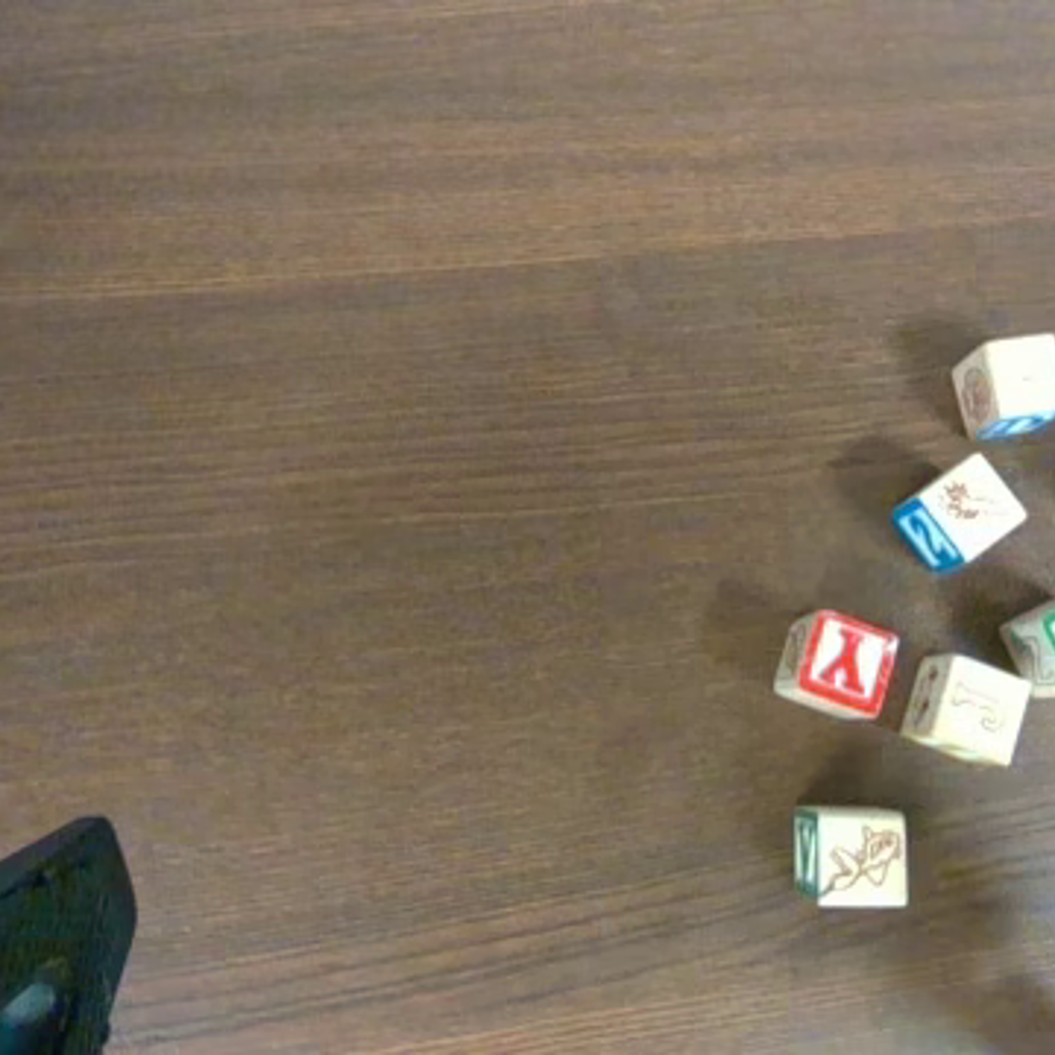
Q: What width must the gripper clear to close on the blue-marked cube located at (962,514) in inches? Digits only.
A: 1.6
Q: What's the pale cube located at (851,836)'s width in inches? Digits only.
A: 1.5
Q: Exceeds 0.69 inches in width: the red-lettered cube located at (839,649)?
A: Yes
Q: How distant is the blue-marked cube located at (962,514) from the red-lettered cube located at (839,649) in inches? Digits only.
A: 2.7
